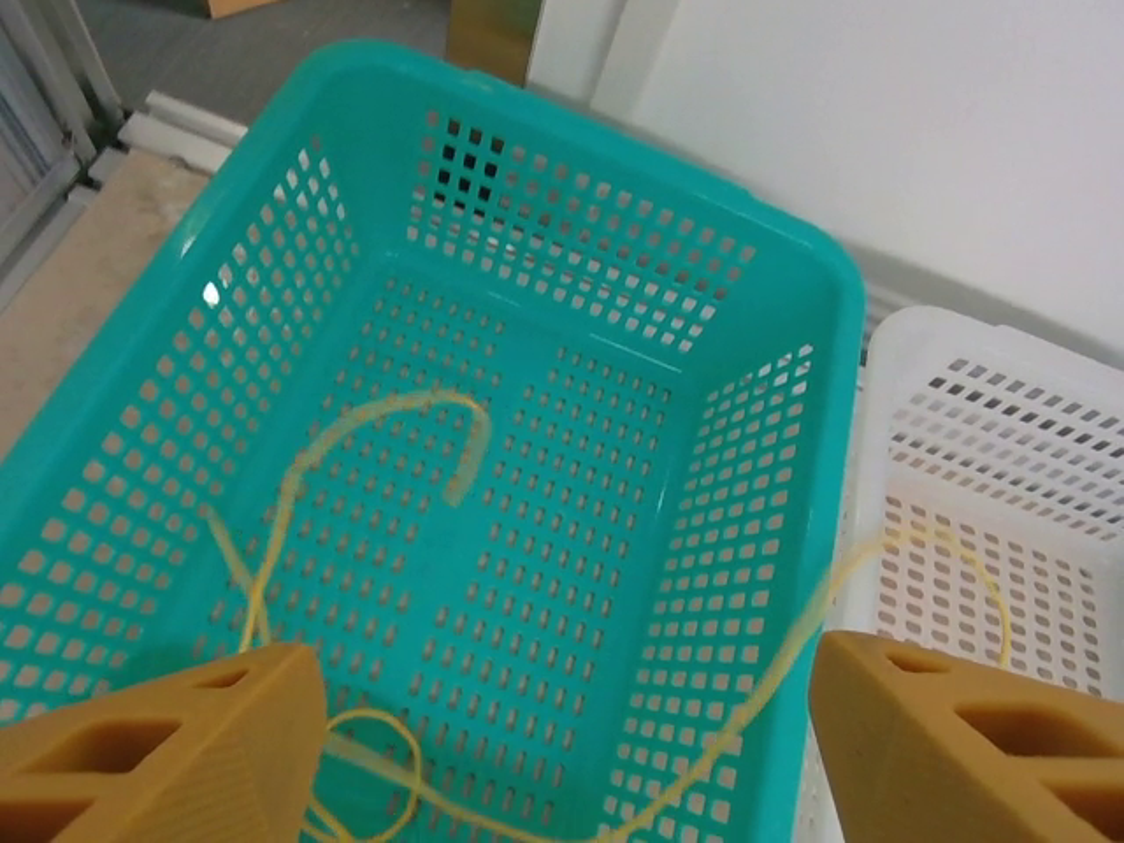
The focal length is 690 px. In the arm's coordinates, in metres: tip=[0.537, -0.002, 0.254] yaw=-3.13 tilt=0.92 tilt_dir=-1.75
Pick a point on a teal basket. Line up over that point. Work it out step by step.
Teal basket: at (415, 227)
Spot straight below the gripper: (431, 714)
Gap right in the picture: about -0.030 m
Gap up in the picture: about 0.233 m
Picture right, in the arm's axes = (cos(yaw), sin(yaw)) = (cos(-3.13), sin(-3.13)) = (-1.000, -0.012)
Picture up, in the arm's axes = (-sin(yaw), cos(yaw)) = (0.012, -1.000)
Move = gap right * picture right + gap up * picture up = -0.030 * (-1.000, -0.012) + 0.233 * (0.012, -1.000) = (0.033, -0.233) m
Target = tip + move = (0.537, -0.002) + (0.033, -0.233) = (0.570, -0.235) m
Distance to move = sqrt(0.033^2 + (-0.233)^2) = 0.235 m
Lined up already (within 0.02 m)? 0.235 >= 0.02, so no
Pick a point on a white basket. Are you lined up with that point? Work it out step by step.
White basket: at (989, 429)
Spot straight below the gripper: (431, 714)
Gap right in the picture: about 0.267 m
Gap up in the picture: about 0.138 m
Picture right, in the arm's axes = (cos(yaw), sin(yaw)) = (cos(-3.13), sin(-3.13)) = (-1.000, -0.012)
Picture up, in the arm's axes = (-sin(yaw), cos(yaw)) = (0.012, -1.000)
Move = gap right * picture right + gap up * picture up = 0.267 * (-1.000, -0.012) + 0.138 * (0.012, -1.000) = (-0.265, -0.141) m
Target = tip + move = (0.537, -0.002) + (-0.265, -0.141) = (0.272, -0.143) m
Distance to move = sqrt((-0.265)^2 + (-0.141)^2) = 0.300 m
Lined up (within 0.02 m)? 0.300 >= 0.02, so no
